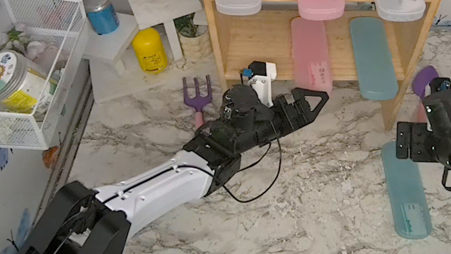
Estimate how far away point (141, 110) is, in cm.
106.3
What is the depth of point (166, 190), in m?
0.536
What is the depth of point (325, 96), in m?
0.768
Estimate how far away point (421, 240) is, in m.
0.853
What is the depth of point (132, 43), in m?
1.019
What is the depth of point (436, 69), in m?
1.134
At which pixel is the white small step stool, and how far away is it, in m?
(143, 46), 1.038 m
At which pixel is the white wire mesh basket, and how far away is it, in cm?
(15, 85), 63.7 cm
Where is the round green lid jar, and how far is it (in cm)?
(7, 75), 63.9 cm
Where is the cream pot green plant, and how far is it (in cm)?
(186, 27), 107.8 cm
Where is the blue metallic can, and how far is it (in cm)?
(101, 15), 97.3 cm
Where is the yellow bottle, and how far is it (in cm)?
(152, 57), 106.0 cm
